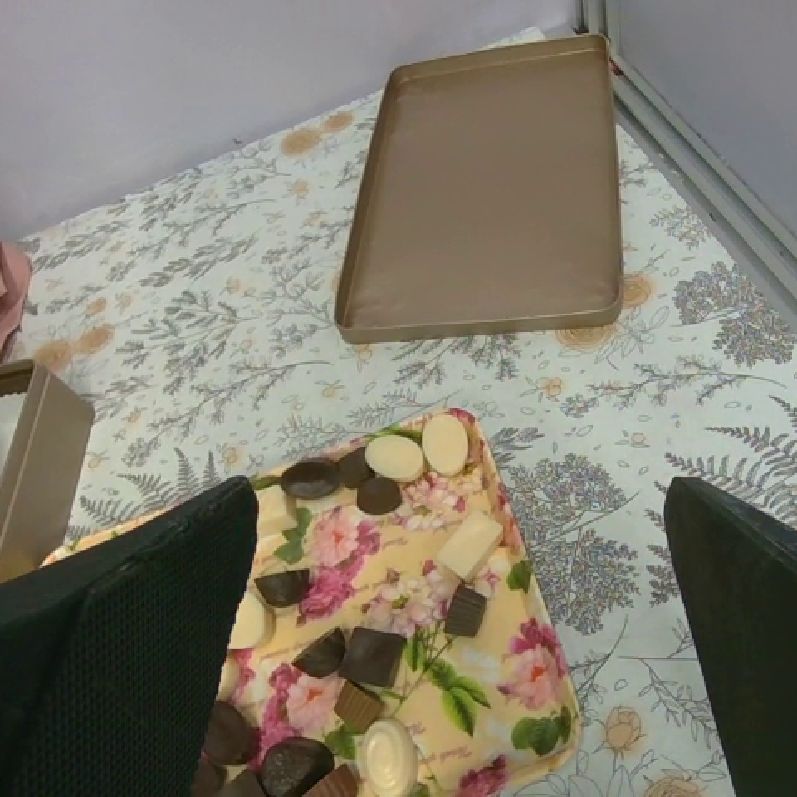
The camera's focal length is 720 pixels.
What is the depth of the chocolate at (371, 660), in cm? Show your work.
Physical span ~ 2.6 cm
Edge pixels: (365, 683), (379, 632)
Span in the image = sqrt((379 - 365)**2 + (683 - 632)**2) = 53 px
Distance from the camera = focal length * physical span / span in the image = 720 * 2.6 / 53 = 35.3 cm
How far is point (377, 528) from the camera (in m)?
0.425
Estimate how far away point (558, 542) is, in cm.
40.2
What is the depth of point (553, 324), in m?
0.478
